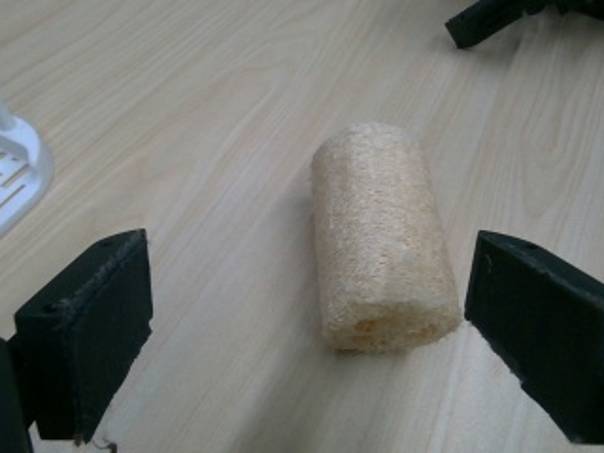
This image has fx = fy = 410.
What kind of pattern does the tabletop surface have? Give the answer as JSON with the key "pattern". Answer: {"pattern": "wood grain"}
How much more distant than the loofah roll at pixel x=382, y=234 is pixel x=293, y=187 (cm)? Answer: It's 6.9 centimetres deeper.
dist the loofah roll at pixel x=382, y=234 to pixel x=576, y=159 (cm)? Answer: Estimated: 16.4 centimetres.
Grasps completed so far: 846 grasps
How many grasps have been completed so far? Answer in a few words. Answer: 846 grasps
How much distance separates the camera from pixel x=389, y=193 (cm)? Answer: About 15.0 centimetres from the camera.
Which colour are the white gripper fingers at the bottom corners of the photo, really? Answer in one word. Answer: Black
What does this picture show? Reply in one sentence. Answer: A beige loofah lies on a light wood-grain surface between two black gripper fingers, with part of a white slotted object at the left edge and a black object at the top right.
